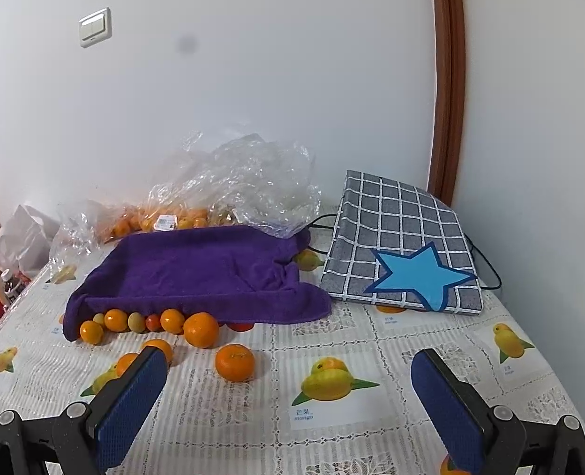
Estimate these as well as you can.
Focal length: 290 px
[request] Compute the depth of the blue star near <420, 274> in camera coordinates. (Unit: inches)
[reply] Approx. 15.4 in.
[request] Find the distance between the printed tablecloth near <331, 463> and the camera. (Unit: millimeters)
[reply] Approx. 187 mm.
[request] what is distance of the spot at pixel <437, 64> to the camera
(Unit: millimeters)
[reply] Approx. 535 mm.
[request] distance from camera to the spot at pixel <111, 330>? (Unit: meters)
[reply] Approx. 0.324 m.
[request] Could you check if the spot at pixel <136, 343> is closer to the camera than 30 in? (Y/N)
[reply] Y.
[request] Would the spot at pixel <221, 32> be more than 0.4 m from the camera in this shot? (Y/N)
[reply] Y.
